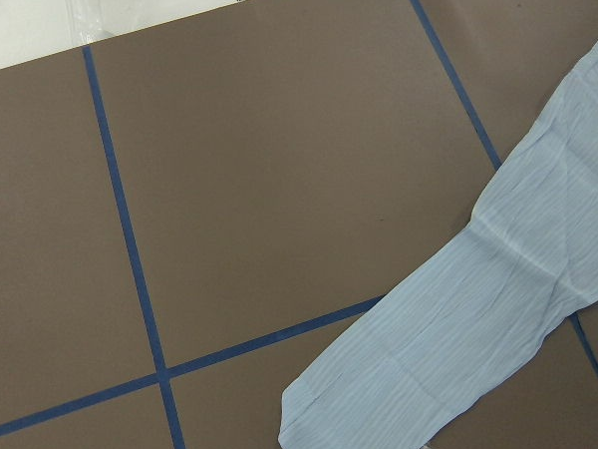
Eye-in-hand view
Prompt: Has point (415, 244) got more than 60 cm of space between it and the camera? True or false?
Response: False.

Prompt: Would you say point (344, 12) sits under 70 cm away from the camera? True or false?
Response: True.

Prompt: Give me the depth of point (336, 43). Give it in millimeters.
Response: Depth: 560 mm.

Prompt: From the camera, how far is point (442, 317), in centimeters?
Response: Its depth is about 45.9 cm.

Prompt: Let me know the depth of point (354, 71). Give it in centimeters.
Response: The camera is 54.8 cm from point (354, 71).

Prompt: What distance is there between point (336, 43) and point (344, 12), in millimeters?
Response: It's about 46 mm.

